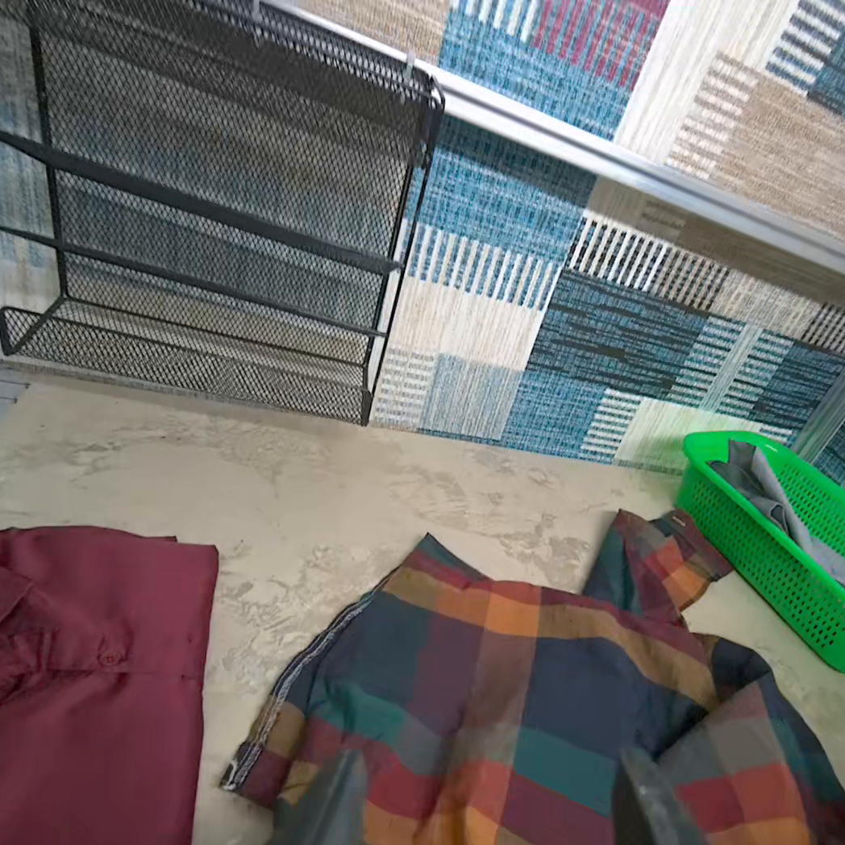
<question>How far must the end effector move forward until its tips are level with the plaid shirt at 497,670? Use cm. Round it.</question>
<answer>About 28 cm</answer>
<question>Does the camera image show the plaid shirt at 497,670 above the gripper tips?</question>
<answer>Yes</answer>
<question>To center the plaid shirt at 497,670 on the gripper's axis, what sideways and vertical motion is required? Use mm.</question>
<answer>Right: 14 mm, then down: 260 mm</answer>
